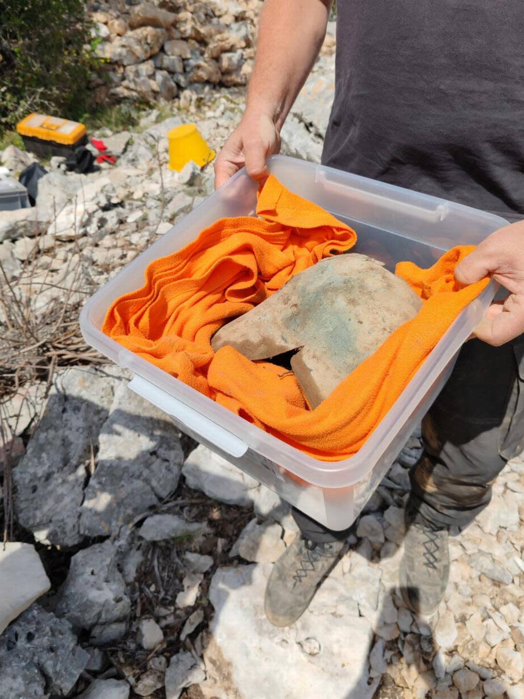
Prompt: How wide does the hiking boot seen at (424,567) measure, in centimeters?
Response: approx. 11.8cm

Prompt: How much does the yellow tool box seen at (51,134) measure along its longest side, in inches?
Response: approx. 12.5in

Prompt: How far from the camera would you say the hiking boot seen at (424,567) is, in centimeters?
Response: approx. 162.9cm

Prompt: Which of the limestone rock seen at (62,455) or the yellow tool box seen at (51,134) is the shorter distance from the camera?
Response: the limestone rock

